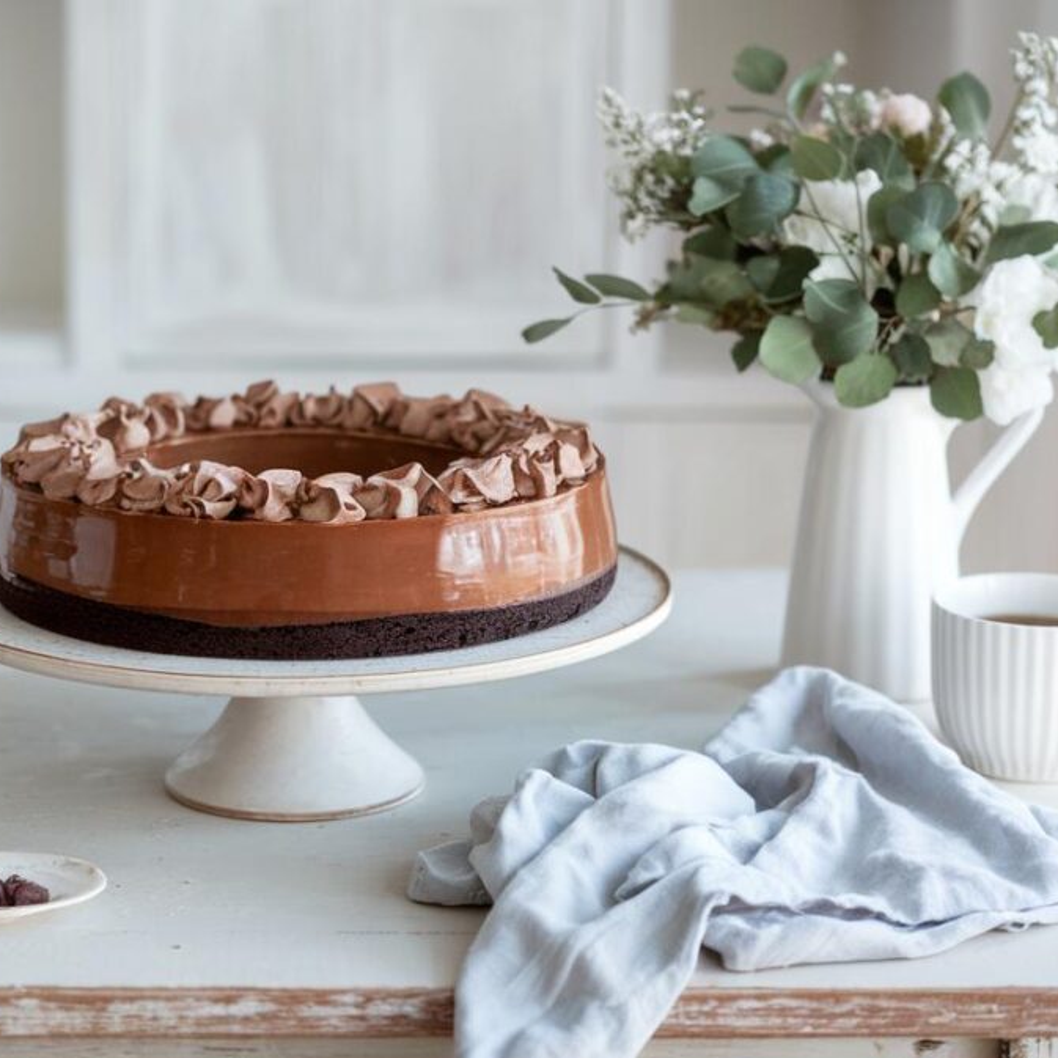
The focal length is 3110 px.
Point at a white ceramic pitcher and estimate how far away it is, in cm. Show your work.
Position in the image: (881, 536)
Endpoints: (851, 676), (914, 389)
Size in pixels = sqrt((914 - 851)^2 + (676 - 389)^2) = 294 px
Physical size: about 13.2 cm
Distance from the camera = focal length * physical size / size in pixels = 3110 * 13.2 / 294 = 139.6 cm
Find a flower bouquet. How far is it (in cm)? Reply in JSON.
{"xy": [876, 233], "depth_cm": 133.0}
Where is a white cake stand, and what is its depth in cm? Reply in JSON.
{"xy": [286, 706], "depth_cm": 126.0}
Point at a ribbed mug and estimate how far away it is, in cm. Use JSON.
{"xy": [1044, 672], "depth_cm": 126.9}
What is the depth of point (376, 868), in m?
1.20
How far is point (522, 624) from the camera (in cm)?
122.7
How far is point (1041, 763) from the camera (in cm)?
128.4
